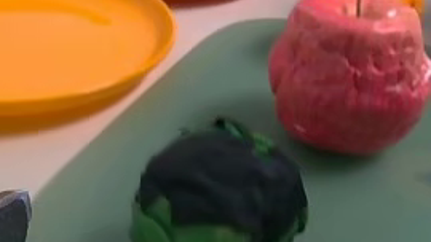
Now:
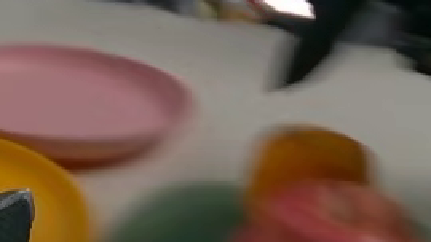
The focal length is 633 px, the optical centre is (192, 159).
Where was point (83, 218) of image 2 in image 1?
[169, 31]
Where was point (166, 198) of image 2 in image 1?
[247, 28]
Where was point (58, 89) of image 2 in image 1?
out of view
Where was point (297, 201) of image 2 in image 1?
[326, 1]
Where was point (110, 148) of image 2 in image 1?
out of view
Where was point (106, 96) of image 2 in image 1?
out of view
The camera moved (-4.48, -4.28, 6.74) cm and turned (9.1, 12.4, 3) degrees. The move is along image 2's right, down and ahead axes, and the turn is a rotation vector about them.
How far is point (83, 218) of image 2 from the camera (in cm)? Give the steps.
Same point in image 1: (169, 31)
Lens distortion: small
Without the rotation = (169, 31) rotated by (-9.1, -12.4, -3) degrees = (26, 136)
Shift in y = 136 − 218 = -82 px
Pixels from centre = 136 − 159 = -23 px
Depth = (focal length × move down − pixels from centre × move ahead) ÷ shift = (633 × (-4.28) − (-23) × 6.74) ÷ (-82) = (-2709.24 − (-155.02)) ÷ (-82) = -2554.22 ÷ (-82) = 31.1 cm
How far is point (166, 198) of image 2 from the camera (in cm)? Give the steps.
Same point in image 1: (247, 28)
Lens distortion: small
Without the rotation = (247, 28) rotated by (-9.1, -12.4, -3) degrees = (105, 131)
Shift in y = 131 − 198 = -67 px
Pixels from centre = 131 − 159 = -28 px
Depth = (focal length × move down − pixels from centre × move ahead) ÷ shift = (633 × (-4.28) − (-28) × 6.74) ÷ (-67) = (-2709.24 − (-188.72)) ÷ (-67) = -2520.52 ÷ (-67) = 37.6 cm
